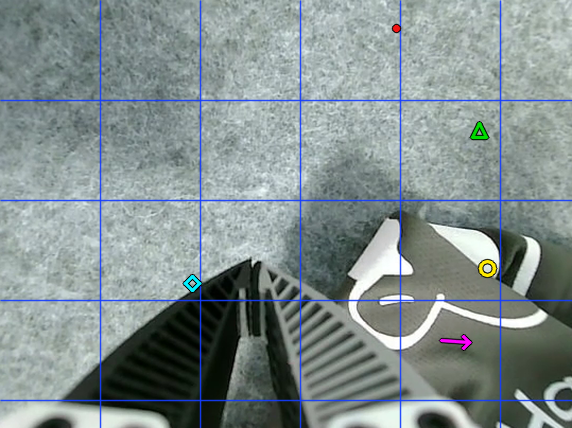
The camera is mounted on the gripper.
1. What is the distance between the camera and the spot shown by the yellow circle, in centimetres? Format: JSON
{"estimate_cm": 15.8}
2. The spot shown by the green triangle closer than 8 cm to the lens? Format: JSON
{"estimate": false}
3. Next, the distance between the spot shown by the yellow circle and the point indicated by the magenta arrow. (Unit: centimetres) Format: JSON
{"estimate_cm": 2.4}
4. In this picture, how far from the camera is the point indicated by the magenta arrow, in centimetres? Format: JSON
{"estimate_cm": 15.8}
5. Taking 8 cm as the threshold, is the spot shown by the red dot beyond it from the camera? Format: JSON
{"estimate": true}
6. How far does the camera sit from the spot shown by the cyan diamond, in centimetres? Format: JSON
{"estimate_cm": 16.2}
